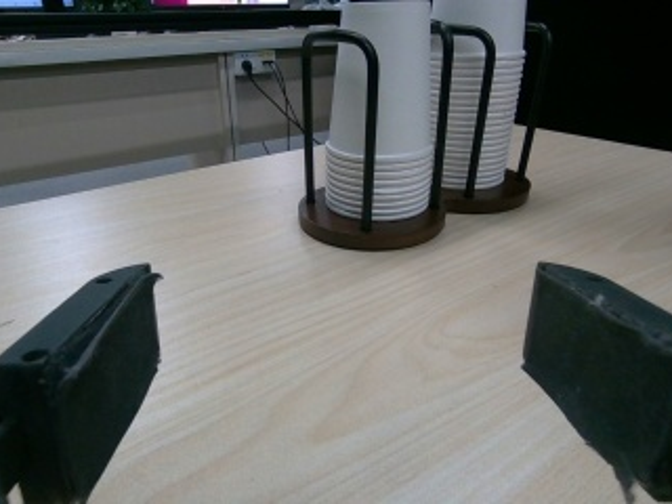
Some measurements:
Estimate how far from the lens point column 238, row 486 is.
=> About 14.9 cm from the camera.
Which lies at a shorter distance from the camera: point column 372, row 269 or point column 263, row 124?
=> Point column 372, row 269.
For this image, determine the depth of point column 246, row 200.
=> Maybe 38.1 cm.
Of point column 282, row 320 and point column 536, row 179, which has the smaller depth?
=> That's point column 282, row 320.
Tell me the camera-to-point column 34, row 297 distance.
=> 24.5 cm, roughly.
